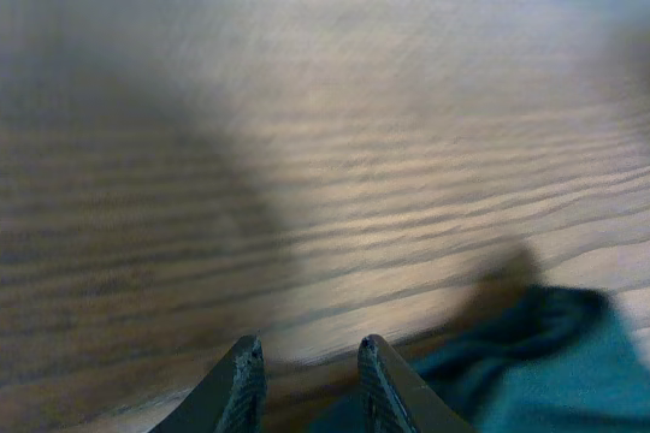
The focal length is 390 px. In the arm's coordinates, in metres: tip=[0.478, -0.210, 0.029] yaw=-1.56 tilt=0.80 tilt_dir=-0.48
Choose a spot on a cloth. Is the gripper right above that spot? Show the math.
Cloth: pixel (543, 372)
Where the gripper would land: (263, 344)
Gap right in the image ≈ 0.092 m
Gap up in the image ≈ -0.010 m
Image right, in the arm's axes = (cos(yaw), sin(yaw)) = (cos(-1.56), sin(-1.56)) = (0.011, -1.000)
Image up, in the arm's axes = (-sin(yaw), cos(yaw)) = (1.000, 0.011)
Move = gap right · image right + gap up · image up = 0.092 · (0.011, -1.000) + (-0.010) · (1.000, 0.011) = (-0.009, -0.092) m
Target = tip + move = (0.478, -0.210) + (-0.009, -0.092) = (0.469, -0.302) m
Distance to move = √((-0.009)² + (-0.092)²) = 0.092 m
Lined up (within 0.02 m)? 0.092 ≥ 0.02, so no
